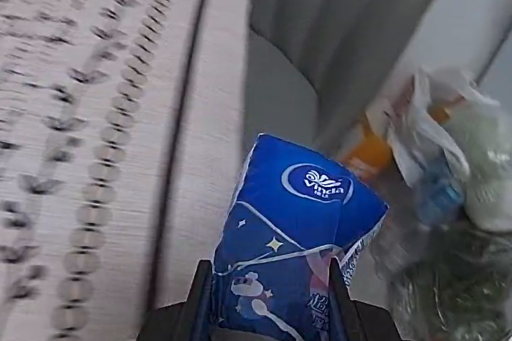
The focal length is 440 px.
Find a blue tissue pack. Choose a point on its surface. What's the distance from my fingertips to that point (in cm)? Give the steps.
Where the fingertips would meet: at (264, 276), depth ≈ 13.1 cm
Blue tissue pack: at (299, 211), depth ≈ 12.2 cm
Forward = object depth - fingertip depth = 12.2 - 13.1 = -0.9 cm
Right of the fingertips ≈ 1.0 cm
Down from the fingertips ≈ -2.1 cm
Straight-line distance = √(forward² + right² + down²) = √((-0.9)² + 1.0² + (-2.1)²) = 2.5 cm
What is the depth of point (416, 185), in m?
0.959
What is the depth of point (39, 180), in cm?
17.8
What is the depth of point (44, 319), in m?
0.139
